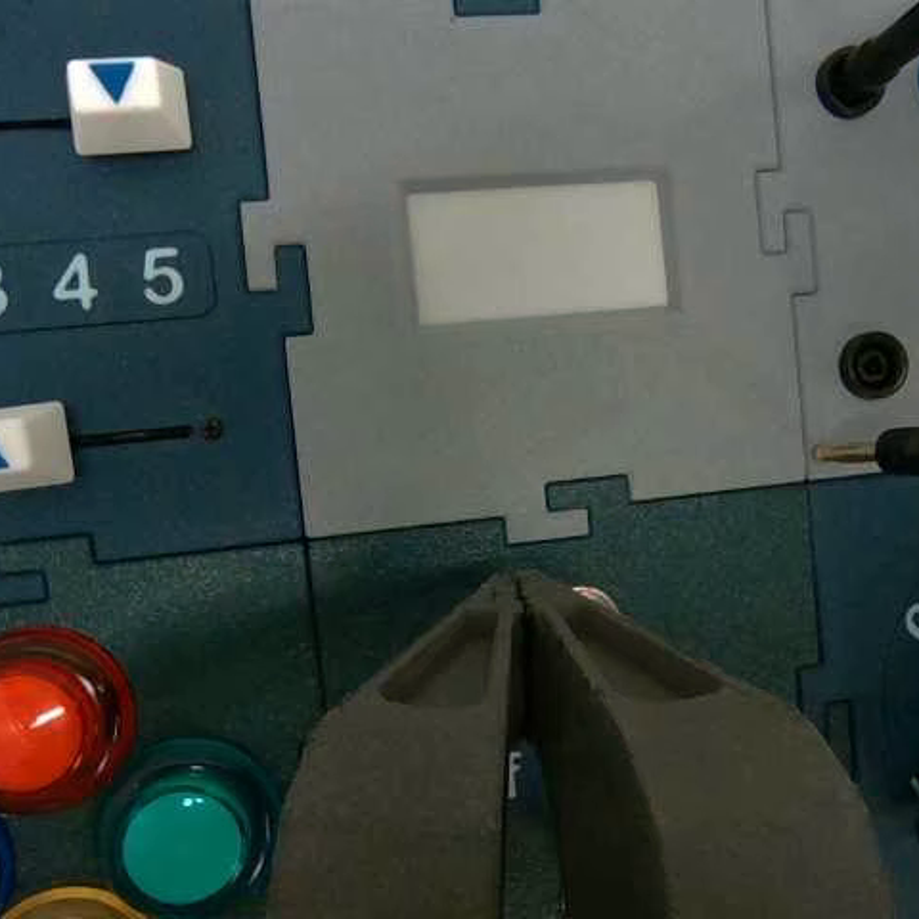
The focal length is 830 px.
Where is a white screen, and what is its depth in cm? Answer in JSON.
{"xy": [537, 251], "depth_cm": 15.7}
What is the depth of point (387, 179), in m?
0.152
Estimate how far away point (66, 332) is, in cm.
14.5
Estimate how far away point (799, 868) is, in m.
0.069
